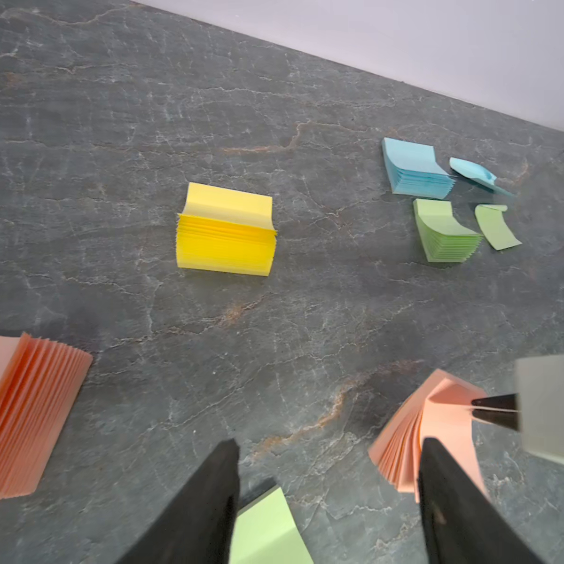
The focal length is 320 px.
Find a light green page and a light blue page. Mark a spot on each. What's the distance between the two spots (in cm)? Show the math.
Light green page: pixel (497, 227), depth ~ 42.5 cm
Light blue page: pixel (474, 173), depth ~ 44.4 cm
Gap across the image ~ 7.7 cm
Depth gap = 44.4 - 42.5 = 1.9 cm
Distance = sqrt(gap across the image**2 + depth gap**2) = sqrt(7.7**2 + 1.9**2) = 7.9 cm
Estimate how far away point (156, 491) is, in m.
0.204
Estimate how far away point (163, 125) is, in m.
0.316
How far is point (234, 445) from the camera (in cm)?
9.2
